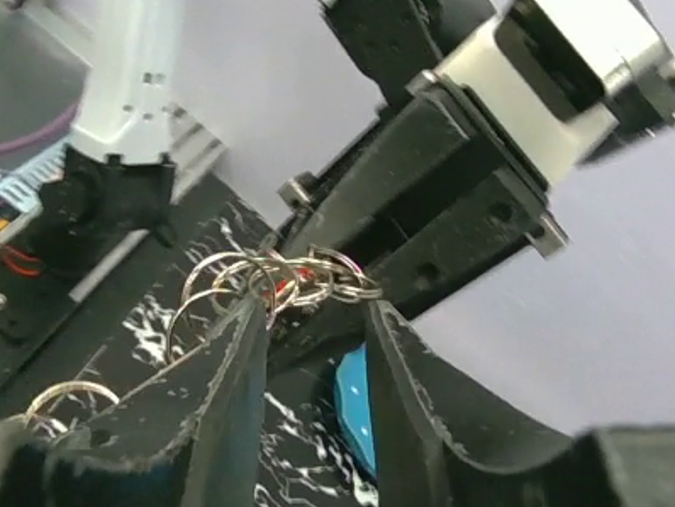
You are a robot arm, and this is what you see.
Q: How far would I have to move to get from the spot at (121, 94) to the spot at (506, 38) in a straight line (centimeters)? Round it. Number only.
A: 34
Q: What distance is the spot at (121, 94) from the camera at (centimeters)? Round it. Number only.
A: 47
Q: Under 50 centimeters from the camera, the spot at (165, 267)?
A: no
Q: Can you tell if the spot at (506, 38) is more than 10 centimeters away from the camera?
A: yes
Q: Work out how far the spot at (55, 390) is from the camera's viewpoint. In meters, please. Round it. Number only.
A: 0.52
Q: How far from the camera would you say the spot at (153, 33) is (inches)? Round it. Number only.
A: 18
